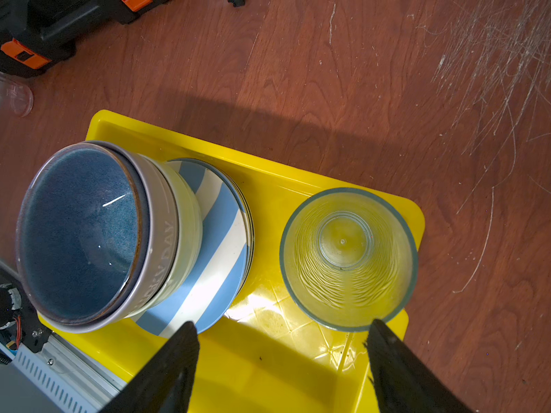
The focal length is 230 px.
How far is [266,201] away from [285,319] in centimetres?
14.2

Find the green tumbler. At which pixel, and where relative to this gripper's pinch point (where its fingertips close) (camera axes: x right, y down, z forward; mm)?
(344, 257), offset (79, 8, 177)

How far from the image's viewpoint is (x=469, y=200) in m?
0.250

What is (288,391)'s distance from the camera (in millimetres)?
276

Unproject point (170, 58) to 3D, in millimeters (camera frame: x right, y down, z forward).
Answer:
(-169, -224, 375)

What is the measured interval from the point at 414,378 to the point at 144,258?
0.597ft

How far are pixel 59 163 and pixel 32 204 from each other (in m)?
0.046

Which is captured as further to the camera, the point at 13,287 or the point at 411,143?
the point at 13,287

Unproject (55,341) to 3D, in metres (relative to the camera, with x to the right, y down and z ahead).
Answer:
(-0.370, 0.214, 0.406)

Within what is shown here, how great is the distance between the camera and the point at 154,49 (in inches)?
15.14

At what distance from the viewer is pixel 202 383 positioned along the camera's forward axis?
25.2 cm

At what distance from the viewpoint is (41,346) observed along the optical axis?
0.408 metres

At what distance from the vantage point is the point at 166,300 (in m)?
0.295

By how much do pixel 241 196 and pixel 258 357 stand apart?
0.194 m

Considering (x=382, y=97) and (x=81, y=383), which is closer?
(x=382, y=97)

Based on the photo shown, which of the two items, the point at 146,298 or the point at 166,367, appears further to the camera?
the point at 146,298

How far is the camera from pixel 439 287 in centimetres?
25.3

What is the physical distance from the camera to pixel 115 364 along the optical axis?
0.247 metres
